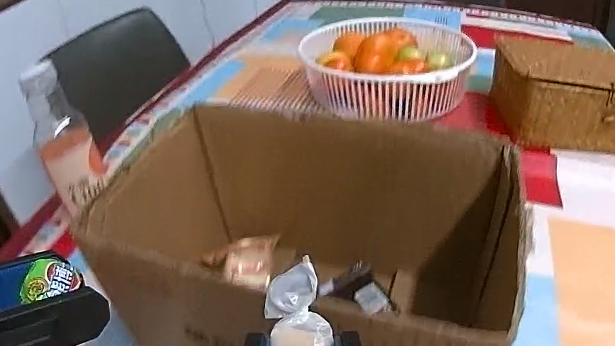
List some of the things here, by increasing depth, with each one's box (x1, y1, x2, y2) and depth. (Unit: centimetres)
1. clear plastic bottle: [19, 60, 106, 215]; 39.0 cm
2. white plastic basket: [298, 17, 476, 121]; 51.7 cm
3. orange fruit: [354, 50, 393, 74]; 52.9 cm
4. orange fruit: [389, 58, 425, 74]; 54.0 cm
5. orange fruit: [316, 51, 353, 71]; 54.9 cm
6. orange fruit: [355, 33, 398, 67]; 59.7 cm
7. orange fruit: [332, 32, 366, 62]; 64.3 cm
8. black chair: [49, 7, 189, 141]; 85.4 cm

